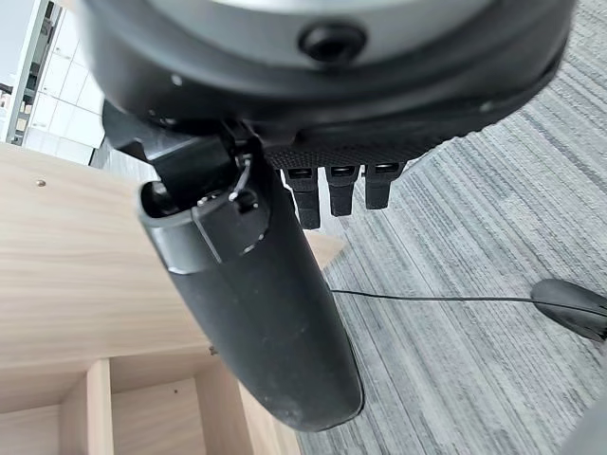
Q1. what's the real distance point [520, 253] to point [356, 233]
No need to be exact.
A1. Just about 354 mm.

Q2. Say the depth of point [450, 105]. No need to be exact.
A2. Its depth is about 54 mm.

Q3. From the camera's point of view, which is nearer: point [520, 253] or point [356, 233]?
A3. Point [520, 253] is nearer.

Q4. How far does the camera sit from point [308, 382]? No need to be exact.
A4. That's 83 mm.

